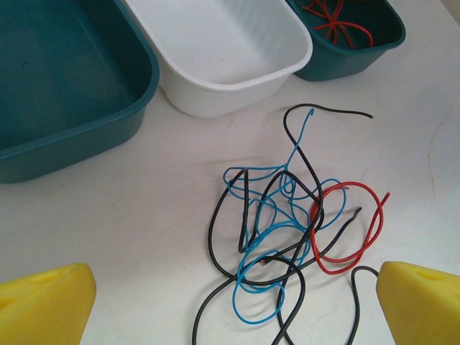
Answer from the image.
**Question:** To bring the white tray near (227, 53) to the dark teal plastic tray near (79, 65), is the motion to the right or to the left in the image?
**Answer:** Left.

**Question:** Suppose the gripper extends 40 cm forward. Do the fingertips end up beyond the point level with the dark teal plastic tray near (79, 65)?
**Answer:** Yes.

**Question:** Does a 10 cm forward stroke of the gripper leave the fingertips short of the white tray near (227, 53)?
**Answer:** Yes.

